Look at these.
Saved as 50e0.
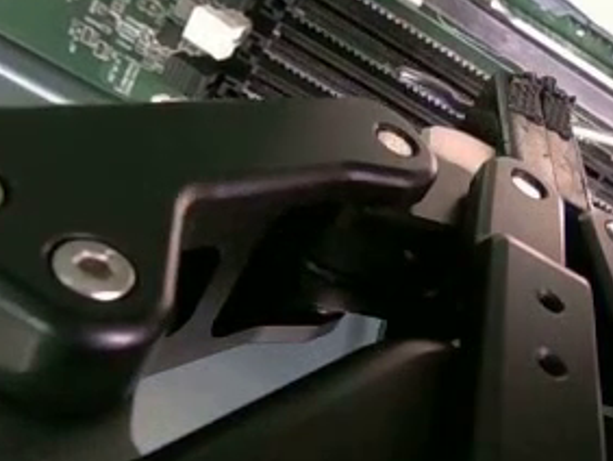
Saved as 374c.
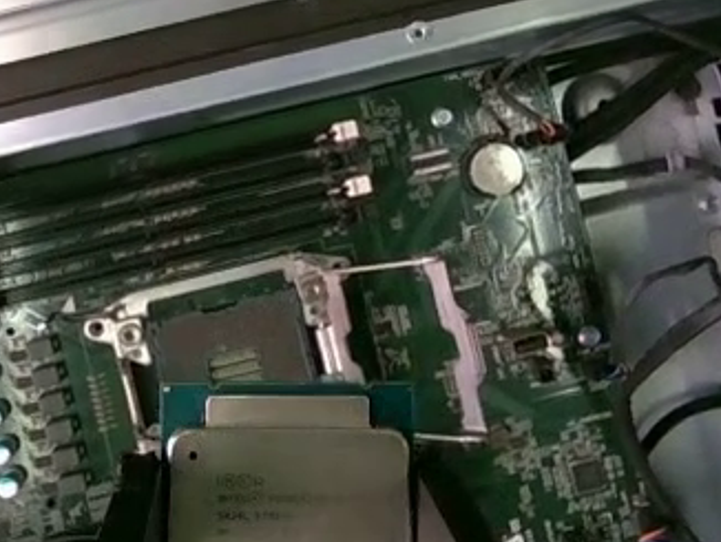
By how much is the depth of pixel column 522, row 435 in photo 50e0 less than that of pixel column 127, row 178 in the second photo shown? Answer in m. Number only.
0.244
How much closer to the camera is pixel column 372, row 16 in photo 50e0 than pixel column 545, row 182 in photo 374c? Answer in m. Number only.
0.181
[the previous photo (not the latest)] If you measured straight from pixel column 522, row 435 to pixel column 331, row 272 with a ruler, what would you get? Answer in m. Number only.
0.045
